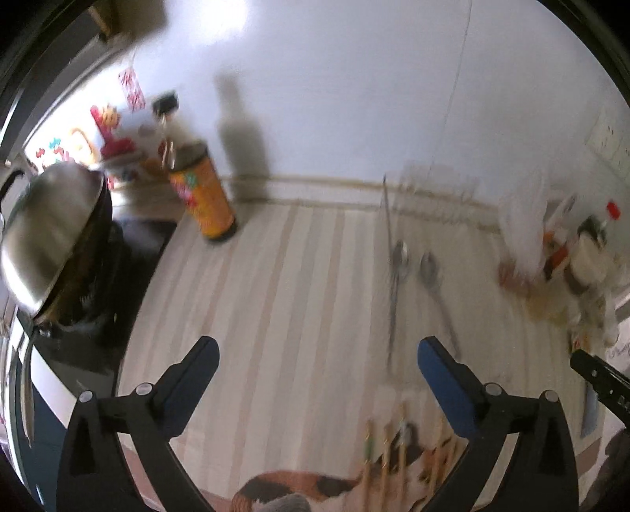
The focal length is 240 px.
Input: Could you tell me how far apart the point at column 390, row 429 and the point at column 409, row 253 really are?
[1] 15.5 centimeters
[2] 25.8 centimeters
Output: 2
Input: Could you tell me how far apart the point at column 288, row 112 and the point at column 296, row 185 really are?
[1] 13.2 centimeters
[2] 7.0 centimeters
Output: 1
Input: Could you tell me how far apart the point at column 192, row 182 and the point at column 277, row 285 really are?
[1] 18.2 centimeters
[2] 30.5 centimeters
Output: 1
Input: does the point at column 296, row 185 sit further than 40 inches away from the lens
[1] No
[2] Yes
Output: 1
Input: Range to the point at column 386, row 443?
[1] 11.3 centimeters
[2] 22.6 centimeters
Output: 2
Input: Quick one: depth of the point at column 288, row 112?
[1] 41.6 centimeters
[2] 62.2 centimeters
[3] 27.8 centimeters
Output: 3
